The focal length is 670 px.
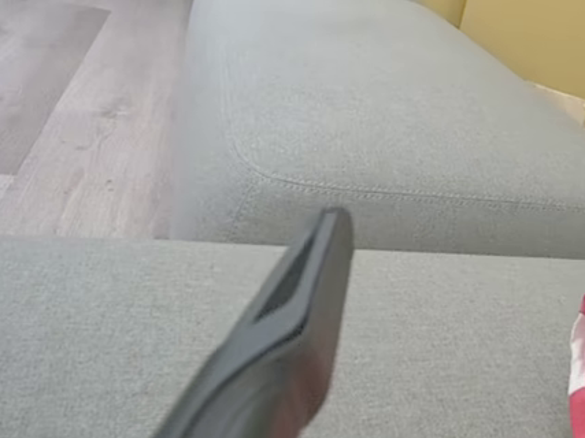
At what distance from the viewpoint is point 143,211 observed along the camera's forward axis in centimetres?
122.6

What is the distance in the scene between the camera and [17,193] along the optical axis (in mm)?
1224

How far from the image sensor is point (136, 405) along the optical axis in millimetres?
316

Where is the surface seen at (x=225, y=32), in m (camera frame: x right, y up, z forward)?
(-0.099, 0.286, 1.069)

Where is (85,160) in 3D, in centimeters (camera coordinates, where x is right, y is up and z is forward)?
(-36.5, 11.0, 136.3)

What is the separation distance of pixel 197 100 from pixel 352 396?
25.27 inches

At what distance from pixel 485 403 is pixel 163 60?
1763 mm

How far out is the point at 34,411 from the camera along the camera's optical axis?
310mm

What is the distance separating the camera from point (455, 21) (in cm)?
170.5

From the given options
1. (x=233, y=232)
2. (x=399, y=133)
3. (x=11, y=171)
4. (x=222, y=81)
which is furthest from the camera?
(x=11, y=171)

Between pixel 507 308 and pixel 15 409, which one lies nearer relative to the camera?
pixel 15 409

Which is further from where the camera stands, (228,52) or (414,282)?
(228,52)

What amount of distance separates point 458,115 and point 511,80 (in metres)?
0.32

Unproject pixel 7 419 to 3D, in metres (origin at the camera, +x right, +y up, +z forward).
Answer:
(-0.108, -0.078, 0.306)

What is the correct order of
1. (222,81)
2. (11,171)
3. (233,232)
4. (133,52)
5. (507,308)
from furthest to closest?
(133,52) > (11,171) > (222,81) > (233,232) > (507,308)

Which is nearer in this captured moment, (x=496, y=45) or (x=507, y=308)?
(x=507, y=308)

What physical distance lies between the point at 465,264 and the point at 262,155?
0.27 metres

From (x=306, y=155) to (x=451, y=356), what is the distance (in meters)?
0.35

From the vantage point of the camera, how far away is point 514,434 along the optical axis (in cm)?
31.2

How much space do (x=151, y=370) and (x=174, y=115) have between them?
1.33 meters

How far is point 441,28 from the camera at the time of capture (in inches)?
53.87

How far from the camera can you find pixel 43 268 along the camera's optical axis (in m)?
0.41

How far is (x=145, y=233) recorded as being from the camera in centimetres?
116.3
